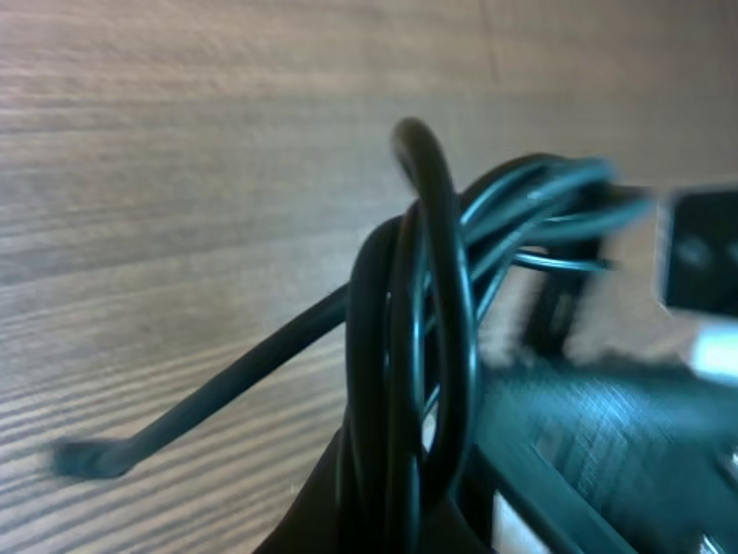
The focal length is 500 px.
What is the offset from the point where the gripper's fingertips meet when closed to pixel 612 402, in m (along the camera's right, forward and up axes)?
(0.054, 0.016, 0.005)

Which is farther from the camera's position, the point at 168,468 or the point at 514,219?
the point at 168,468

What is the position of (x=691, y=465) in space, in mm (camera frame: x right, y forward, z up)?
(73, 110, -43)

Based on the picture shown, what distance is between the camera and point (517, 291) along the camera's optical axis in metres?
0.351

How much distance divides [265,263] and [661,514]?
8.10 inches

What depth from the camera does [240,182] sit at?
26.4 centimetres

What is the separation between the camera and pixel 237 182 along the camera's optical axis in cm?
26.3

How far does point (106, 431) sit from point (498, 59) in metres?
0.351

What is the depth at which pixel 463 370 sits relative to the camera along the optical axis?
0.075 m

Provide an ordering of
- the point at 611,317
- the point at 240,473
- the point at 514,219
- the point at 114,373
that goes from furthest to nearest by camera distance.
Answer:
the point at 611,317
the point at 240,473
the point at 114,373
the point at 514,219

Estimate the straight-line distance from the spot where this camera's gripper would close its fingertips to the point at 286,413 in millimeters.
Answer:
175

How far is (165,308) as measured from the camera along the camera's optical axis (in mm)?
238

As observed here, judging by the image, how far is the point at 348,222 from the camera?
0.960 feet

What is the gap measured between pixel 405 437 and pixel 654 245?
452 mm

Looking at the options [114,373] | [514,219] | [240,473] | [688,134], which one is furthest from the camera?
[688,134]

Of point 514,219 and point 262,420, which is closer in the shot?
point 514,219

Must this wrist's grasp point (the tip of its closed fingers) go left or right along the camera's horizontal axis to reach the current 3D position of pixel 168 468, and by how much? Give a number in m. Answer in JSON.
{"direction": "left", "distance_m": 0.093}

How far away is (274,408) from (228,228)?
0.313ft

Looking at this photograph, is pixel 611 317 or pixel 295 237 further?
pixel 611 317

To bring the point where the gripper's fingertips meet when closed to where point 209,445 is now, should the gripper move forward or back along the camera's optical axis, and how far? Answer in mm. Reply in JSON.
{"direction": "forward", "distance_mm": 145}

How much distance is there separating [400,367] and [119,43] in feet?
0.805

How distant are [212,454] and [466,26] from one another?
0.328 m

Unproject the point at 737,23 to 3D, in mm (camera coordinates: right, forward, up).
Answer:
(448, 590, 308)

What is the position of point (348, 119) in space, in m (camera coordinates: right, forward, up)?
(-0.012, 0.301, 0.095)

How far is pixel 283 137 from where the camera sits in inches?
11.00

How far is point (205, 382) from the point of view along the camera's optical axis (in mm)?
242

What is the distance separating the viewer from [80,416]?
0.708 feet
